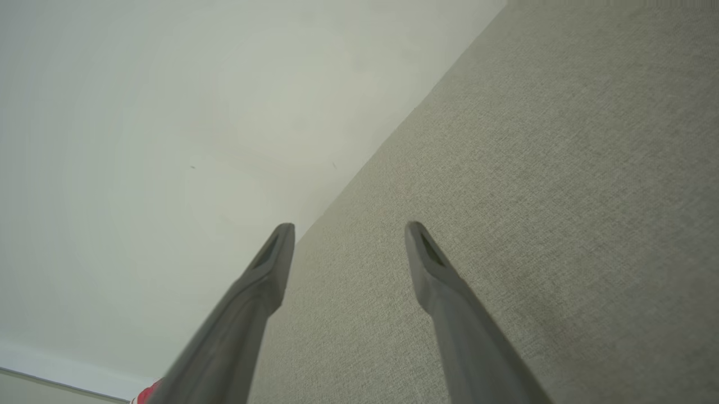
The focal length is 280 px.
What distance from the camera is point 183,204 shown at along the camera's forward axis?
0.66m

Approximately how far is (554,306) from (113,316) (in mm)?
1147

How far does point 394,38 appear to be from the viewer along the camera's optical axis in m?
0.51

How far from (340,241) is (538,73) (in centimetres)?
27.0

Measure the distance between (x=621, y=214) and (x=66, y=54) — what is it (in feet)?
2.67

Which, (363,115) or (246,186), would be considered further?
(246,186)

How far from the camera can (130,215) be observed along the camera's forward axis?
66.2 centimetres

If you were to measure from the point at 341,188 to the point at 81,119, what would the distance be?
559 mm

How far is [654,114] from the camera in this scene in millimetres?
147

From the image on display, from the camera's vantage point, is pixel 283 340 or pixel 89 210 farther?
pixel 89 210

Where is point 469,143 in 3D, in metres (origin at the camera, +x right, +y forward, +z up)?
(0.102, 0.257, 0.075)

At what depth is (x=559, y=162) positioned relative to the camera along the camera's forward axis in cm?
17.8

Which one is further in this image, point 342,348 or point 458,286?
point 342,348

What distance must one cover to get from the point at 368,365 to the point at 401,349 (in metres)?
0.04

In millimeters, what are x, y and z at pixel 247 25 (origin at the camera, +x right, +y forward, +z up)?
(-203, 484, 358)

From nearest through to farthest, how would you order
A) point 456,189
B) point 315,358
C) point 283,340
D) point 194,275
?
point 456,189
point 315,358
point 283,340
point 194,275

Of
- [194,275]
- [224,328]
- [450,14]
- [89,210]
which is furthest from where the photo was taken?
[194,275]

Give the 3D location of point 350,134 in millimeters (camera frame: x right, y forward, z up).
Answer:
(-22, 606, 197)

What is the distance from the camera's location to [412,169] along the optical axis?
1.032ft

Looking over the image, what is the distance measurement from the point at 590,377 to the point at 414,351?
102mm

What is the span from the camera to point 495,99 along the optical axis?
263 millimetres

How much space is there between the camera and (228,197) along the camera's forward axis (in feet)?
2.17

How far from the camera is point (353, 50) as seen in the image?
0.52 metres
